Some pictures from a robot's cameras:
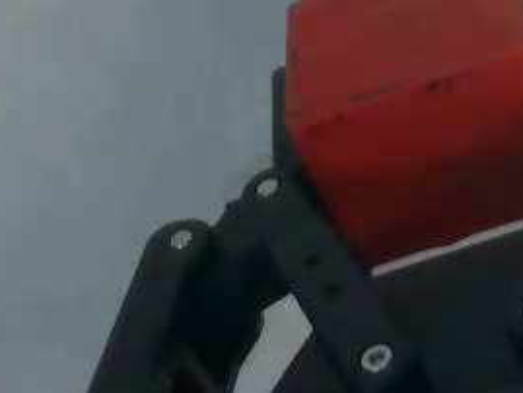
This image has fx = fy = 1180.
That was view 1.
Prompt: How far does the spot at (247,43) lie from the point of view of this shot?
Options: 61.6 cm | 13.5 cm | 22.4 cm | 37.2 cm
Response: 37.2 cm

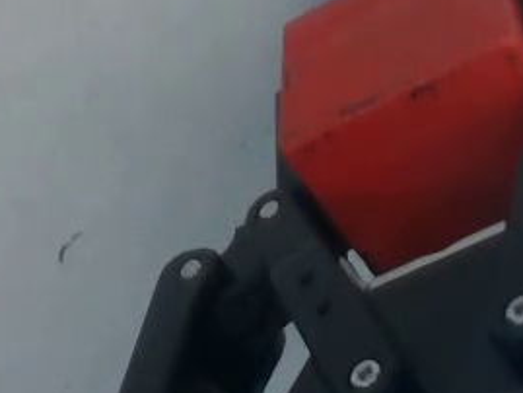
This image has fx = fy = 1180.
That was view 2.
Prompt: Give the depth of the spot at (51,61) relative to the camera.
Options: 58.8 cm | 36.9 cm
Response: 36.9 cm

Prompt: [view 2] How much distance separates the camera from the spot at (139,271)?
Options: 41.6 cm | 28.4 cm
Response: 41.6 cm

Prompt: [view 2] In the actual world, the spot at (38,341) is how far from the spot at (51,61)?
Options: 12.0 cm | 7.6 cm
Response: 12.0 cm

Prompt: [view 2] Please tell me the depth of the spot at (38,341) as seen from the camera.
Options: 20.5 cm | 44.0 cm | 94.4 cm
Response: 44.0 cm

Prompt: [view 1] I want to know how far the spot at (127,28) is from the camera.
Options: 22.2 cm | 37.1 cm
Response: 37.1 cm

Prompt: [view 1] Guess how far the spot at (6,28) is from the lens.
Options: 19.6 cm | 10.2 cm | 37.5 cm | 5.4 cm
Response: 37.5 cm

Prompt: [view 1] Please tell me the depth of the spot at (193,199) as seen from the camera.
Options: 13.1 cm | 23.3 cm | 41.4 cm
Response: 41.4 cm

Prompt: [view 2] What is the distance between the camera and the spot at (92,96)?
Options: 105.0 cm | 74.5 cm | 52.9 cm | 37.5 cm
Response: 37.5 cm

